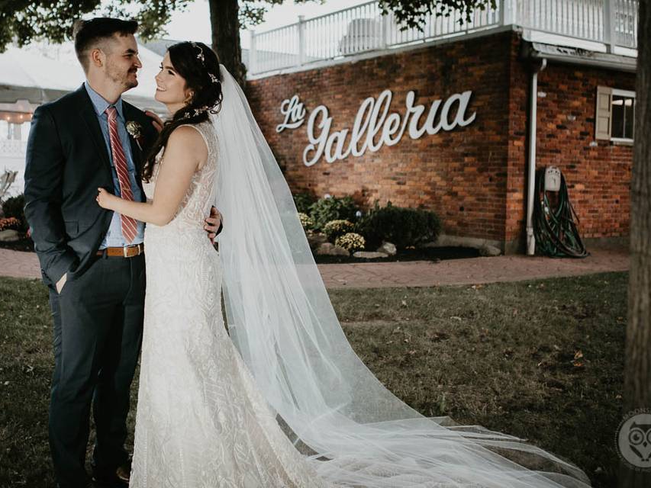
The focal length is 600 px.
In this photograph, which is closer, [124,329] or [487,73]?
[124,329]

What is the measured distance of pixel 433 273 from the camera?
897 cm

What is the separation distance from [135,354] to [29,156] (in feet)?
3.60

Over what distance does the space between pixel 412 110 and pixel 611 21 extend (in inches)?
166

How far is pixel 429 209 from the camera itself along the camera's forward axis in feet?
38.7

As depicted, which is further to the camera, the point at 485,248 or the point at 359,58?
the point at 359,58

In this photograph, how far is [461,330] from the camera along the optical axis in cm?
590

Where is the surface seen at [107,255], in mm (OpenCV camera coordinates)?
(-1014, 55, 2826)

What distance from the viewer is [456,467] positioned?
10.3 ft

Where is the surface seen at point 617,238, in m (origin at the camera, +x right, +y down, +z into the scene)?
(6.04, -0.12, 12.48)

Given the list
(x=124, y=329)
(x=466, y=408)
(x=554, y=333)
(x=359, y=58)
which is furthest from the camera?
(x=359, y=58)

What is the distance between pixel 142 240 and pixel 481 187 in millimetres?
8921

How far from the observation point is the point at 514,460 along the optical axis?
3311mm

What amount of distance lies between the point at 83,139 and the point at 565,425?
10.8ft

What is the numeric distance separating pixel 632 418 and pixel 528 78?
966cm

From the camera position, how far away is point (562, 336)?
18.8 feet

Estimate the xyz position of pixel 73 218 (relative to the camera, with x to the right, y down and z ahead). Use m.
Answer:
(-1.14, -0.12, 2.76)

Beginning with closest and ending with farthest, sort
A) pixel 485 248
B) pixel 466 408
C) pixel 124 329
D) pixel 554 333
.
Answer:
1. pixel 124 329
2. pixel 466 408
3. pixel 554 333
4. pixel 485 248

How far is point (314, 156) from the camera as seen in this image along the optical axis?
1431 centimetres

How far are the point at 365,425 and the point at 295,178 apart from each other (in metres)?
11.7

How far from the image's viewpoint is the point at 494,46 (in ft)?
35.0

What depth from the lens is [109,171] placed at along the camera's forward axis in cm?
284

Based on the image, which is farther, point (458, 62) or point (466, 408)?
point (458, 62)
